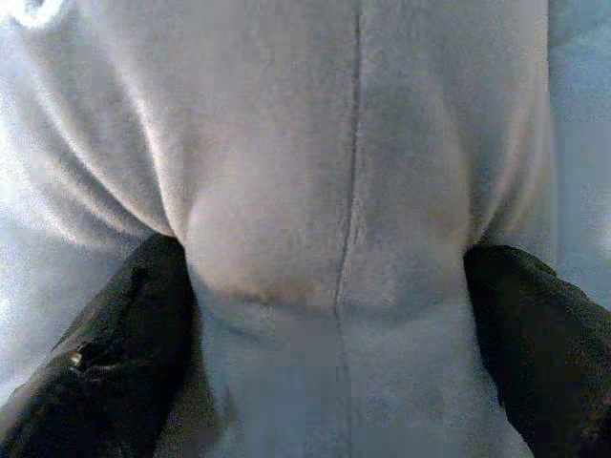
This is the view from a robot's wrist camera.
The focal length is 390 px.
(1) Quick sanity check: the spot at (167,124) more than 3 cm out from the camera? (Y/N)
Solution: Y.
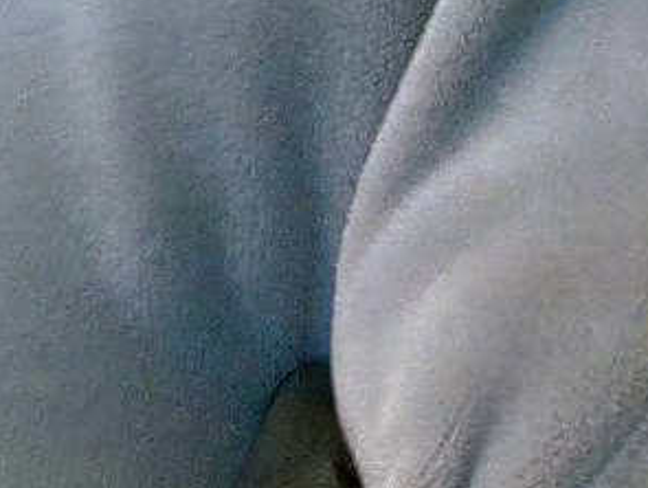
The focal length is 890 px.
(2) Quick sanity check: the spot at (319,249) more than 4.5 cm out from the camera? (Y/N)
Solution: Y.
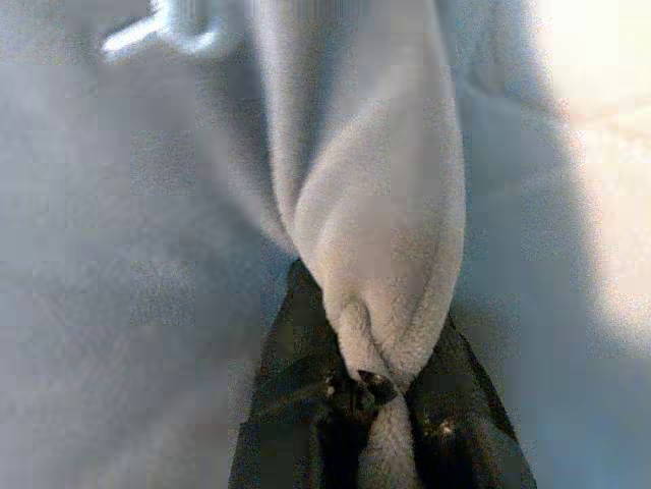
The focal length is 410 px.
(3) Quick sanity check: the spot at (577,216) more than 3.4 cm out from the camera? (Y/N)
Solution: Y.
